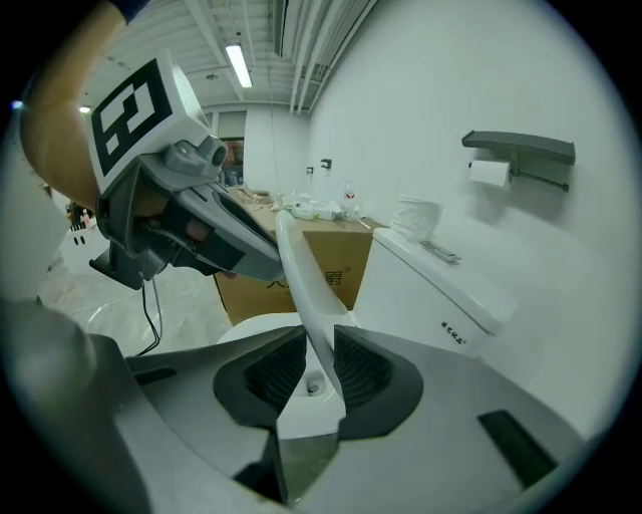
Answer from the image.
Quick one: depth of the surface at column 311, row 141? About 106.8 inches.
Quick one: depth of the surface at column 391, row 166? About 26.6 inches.
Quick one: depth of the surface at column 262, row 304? About 26.4 inches.
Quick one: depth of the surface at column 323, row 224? About 27.2 inches.
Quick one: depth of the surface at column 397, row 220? About 13.4 inches.
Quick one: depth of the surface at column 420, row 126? About 17.8 inches.
